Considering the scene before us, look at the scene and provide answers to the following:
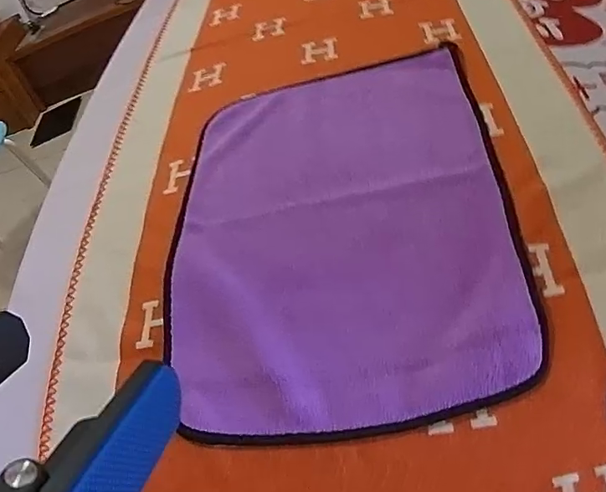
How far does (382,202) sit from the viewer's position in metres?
0.424

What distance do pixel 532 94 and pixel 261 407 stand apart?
0.379m

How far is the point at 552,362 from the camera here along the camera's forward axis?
30.5 cm

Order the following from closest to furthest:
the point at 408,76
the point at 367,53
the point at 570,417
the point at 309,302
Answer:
1. the point at 570,417
2. the point at 309,302
3. the point at 408,76
4. the point at 367,53

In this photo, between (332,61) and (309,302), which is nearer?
(309,302)

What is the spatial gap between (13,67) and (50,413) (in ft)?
7.823

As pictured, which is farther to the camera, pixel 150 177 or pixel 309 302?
pixel 150 177

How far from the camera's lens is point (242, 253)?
1.431ft

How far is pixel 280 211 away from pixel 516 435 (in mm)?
270

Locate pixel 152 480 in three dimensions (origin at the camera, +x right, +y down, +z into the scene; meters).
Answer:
(-0.117, 0.172, 0.341)

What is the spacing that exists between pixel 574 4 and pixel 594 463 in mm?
547

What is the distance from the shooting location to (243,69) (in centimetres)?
61.8

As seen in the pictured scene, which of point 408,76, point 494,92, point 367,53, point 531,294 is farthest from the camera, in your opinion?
point 367,53

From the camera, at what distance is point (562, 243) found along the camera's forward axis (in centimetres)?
35.3

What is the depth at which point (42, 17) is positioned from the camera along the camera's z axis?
2.302 metres

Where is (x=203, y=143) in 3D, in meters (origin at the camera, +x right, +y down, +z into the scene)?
(-0.110, -0.109, 0.543)

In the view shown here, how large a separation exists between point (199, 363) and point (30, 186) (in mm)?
2007

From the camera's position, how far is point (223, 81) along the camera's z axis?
2.010 ft

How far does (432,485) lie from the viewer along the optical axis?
28.6cm

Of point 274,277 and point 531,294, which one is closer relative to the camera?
point 531,294

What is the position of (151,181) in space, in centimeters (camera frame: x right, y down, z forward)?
(-16.6, -6.6, 53.6)

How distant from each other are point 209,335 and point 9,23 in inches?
101.21

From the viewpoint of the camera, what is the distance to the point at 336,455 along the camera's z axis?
1.039 feet
